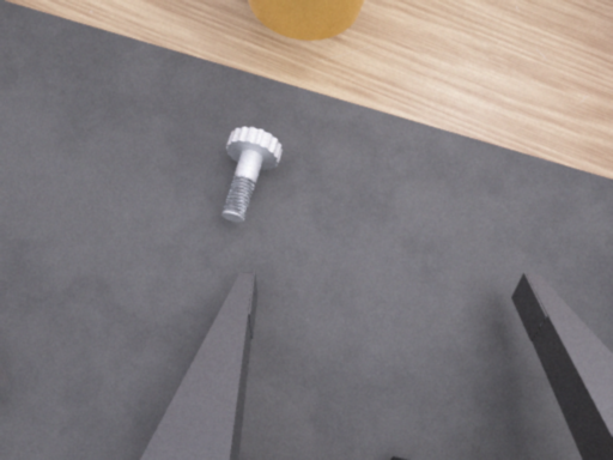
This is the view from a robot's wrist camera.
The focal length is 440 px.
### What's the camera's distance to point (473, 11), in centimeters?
20.8 cm

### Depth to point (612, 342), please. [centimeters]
15.3 cm

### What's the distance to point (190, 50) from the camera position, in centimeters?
18.5 cm

